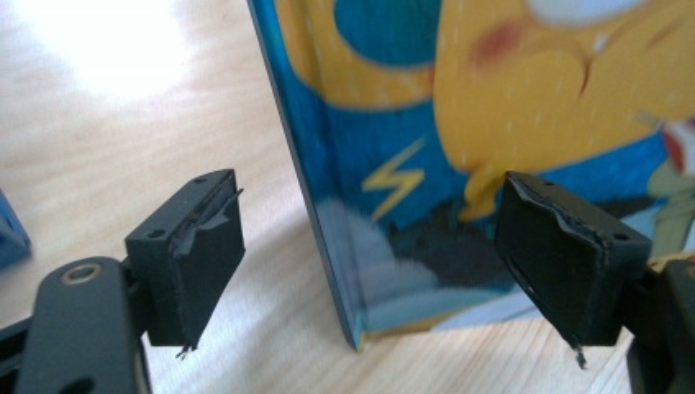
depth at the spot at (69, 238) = 15 centimeters
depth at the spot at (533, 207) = 9 centimeters
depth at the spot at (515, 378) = 15 centimeters
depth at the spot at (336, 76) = 9 centimeters
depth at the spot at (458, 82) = 10 centimeters
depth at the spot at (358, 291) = 13 centimeters
